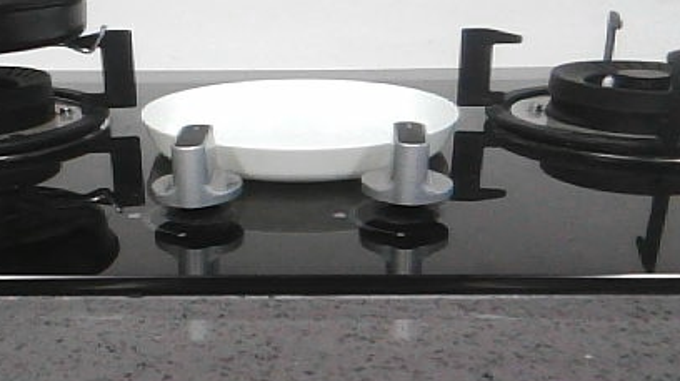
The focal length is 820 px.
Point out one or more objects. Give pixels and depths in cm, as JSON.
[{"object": "white round plate", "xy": [250, 117], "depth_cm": 55.8}, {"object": "black glass gas cooktop", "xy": [197, 232], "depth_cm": 36.0}]
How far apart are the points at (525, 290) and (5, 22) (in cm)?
30.7
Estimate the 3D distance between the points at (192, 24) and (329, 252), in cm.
26.4
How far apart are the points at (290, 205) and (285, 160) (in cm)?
2.4
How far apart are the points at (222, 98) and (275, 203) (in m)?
0.164
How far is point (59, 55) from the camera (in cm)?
78.8
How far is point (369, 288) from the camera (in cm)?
31.3
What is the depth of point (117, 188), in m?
0.561
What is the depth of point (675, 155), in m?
0.446
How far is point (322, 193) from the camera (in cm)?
41.1
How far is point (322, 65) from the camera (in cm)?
78.3
